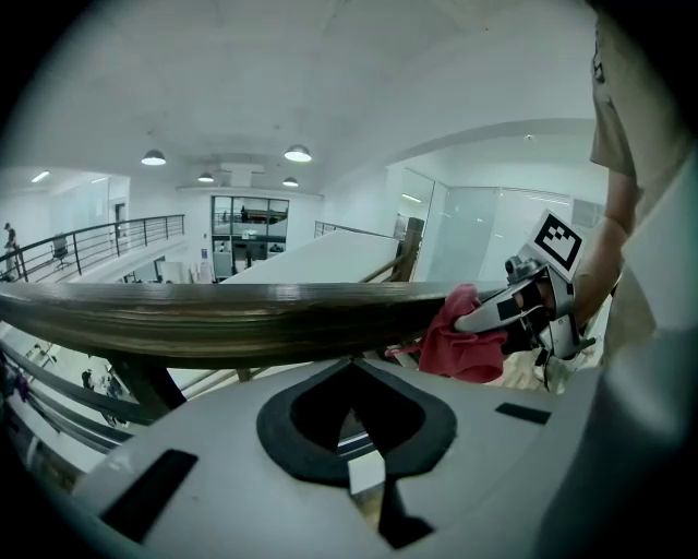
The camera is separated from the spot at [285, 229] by 7.35 metres.
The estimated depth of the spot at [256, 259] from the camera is 7.30 metres.
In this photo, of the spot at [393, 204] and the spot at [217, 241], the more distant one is the spot at [217, 241].
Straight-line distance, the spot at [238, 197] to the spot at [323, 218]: 4.06 metres.
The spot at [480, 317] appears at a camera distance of 0.14 metres.
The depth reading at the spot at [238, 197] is 6.11 metres.
